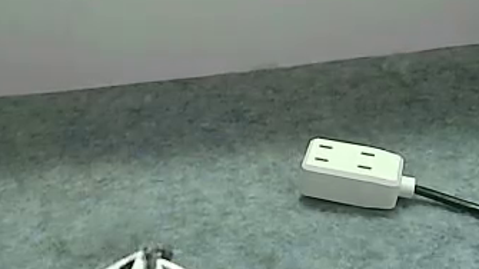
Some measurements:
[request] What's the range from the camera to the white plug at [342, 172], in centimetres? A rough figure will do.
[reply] About 32 centimetres.
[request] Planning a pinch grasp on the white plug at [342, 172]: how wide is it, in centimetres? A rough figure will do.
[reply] About 3 centimetres.
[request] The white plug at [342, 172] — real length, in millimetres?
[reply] About 56 millimetres.
